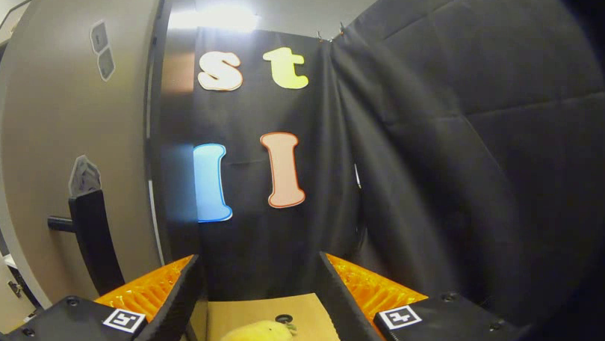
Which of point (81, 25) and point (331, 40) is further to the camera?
point (331, 40)

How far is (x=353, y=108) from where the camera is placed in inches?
36.78

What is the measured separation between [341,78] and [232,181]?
69.9 centimetres

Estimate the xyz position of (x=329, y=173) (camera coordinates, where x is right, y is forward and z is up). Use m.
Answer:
(0.105, 0.934, -0.012)

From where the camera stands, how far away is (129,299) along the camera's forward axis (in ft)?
0.238

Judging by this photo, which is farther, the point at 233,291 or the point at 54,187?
the point at 233,291

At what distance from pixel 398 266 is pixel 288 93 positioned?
845mm

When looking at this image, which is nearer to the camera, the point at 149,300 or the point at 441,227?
the point at 149,300

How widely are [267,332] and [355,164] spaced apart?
73.0 centimetres

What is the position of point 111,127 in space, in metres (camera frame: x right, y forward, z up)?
(-0.173, 0.164, 0.044)

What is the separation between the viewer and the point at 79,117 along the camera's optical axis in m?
0.111

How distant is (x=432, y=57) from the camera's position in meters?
0.549

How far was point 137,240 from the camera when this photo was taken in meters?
0.207

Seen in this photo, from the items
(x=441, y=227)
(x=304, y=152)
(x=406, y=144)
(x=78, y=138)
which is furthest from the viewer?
(x=304, y=152)

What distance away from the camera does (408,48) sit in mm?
622

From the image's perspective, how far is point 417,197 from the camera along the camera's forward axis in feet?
2.264

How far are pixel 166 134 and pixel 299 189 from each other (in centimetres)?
61.6

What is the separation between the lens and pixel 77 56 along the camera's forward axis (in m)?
0.091

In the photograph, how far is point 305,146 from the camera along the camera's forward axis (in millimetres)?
906

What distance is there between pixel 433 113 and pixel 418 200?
298mm

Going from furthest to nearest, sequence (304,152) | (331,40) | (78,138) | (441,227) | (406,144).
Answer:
(331,40)
(304,152)
(406,144)
(441,227)
(78,138)

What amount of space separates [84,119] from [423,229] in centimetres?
79.8

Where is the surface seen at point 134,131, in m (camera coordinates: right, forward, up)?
(-0.189, 0.217, 0.049)
